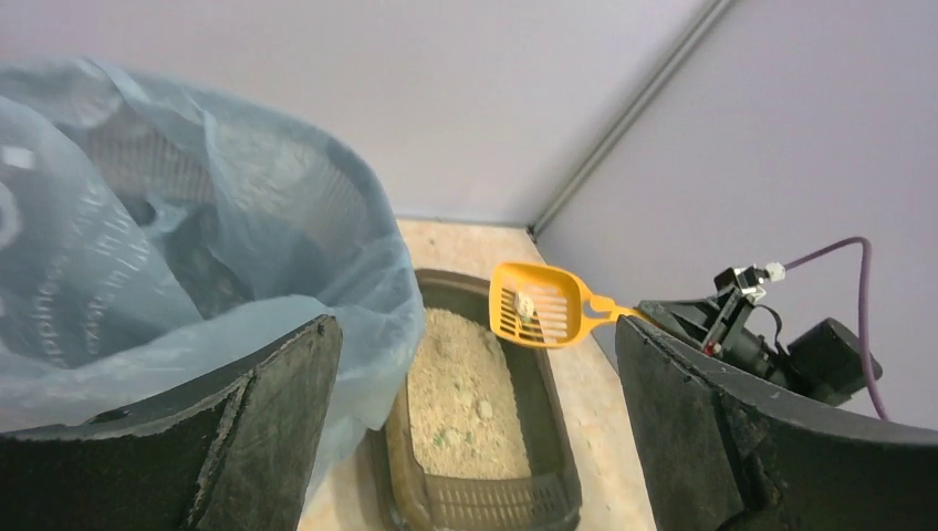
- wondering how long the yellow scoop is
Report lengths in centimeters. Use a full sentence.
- In real life, the yellow scoop is about 17.3 centimeters long.
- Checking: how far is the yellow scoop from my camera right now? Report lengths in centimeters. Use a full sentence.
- The picture puts the yellow scoop at a depth of 54.6 centimeters.
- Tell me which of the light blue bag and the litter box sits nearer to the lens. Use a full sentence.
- Out of the light blue bag and the litter box, closest to the camera is the light blue bag.
